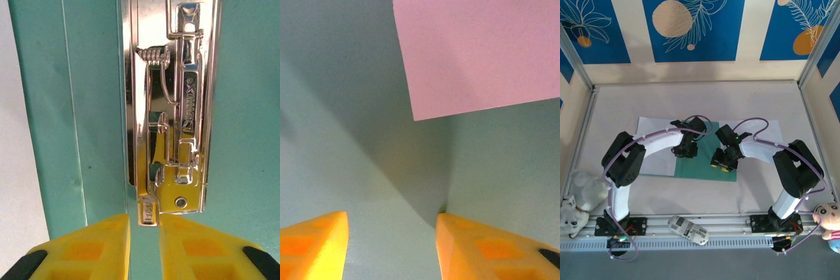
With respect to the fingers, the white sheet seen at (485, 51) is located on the right.
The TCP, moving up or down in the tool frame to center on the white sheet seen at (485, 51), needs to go 0.066 m up.
